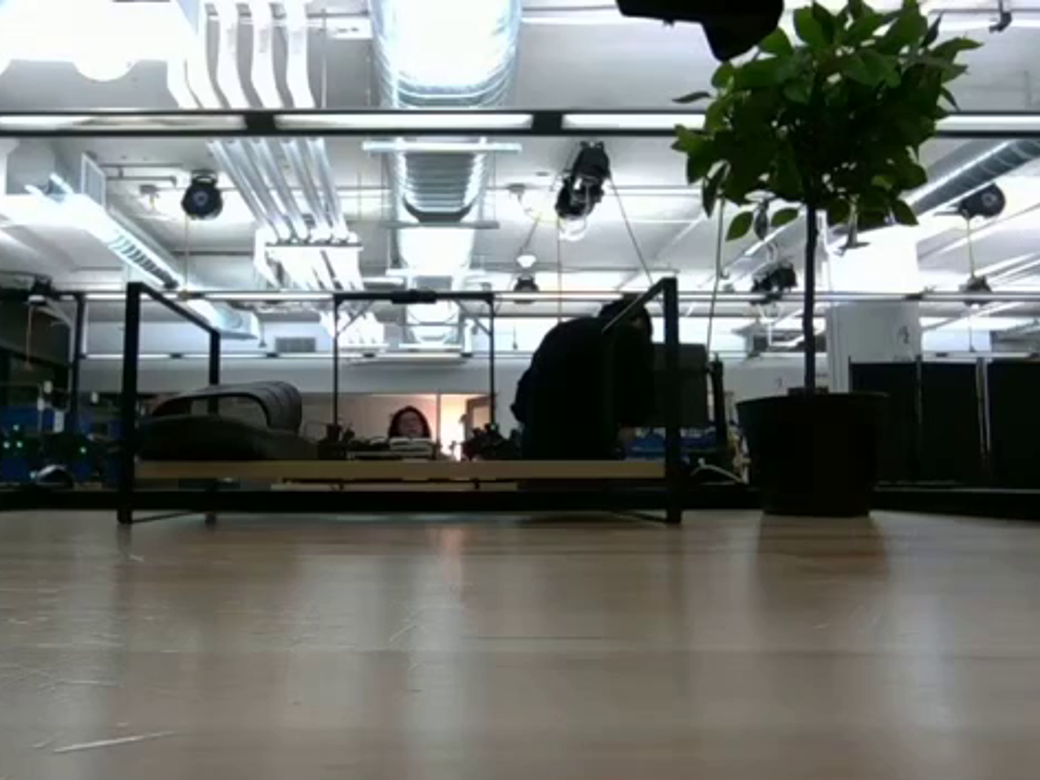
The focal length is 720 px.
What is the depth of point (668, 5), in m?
0.338
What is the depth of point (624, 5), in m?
0.336
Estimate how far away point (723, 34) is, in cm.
41.1
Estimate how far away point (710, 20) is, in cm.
35.2
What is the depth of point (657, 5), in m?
0.337
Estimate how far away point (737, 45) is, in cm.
38.9
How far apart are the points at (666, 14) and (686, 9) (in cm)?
0.9
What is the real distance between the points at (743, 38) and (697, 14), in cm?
5.9
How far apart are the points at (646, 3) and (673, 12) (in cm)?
1.4
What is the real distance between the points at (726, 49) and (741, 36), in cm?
1.5
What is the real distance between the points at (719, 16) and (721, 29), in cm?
7.3
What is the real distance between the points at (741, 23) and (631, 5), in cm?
6.4
